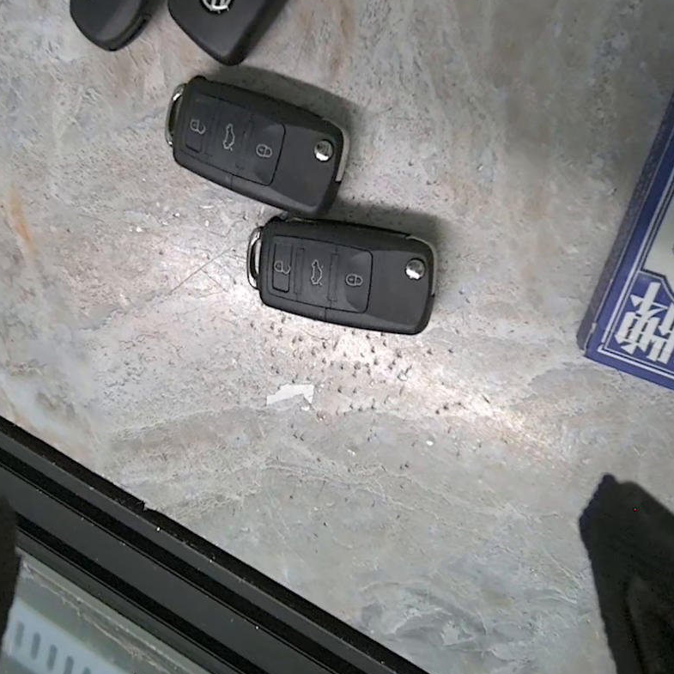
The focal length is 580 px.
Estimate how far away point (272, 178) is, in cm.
20.7
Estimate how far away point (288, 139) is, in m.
0.20
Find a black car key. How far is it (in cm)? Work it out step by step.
Location: (264, 148)
Opposite edges: (168, 113), (340, 177)
Size in the image = sqrt((340 - 168)^2 + (177 - 113)^2) = 184 px
Actual size ≈ 6.9 cm
Distance = focal length * actual size / size in the image = 580 * 6.9 / 184 = 21.8 cm
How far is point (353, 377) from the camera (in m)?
0.22
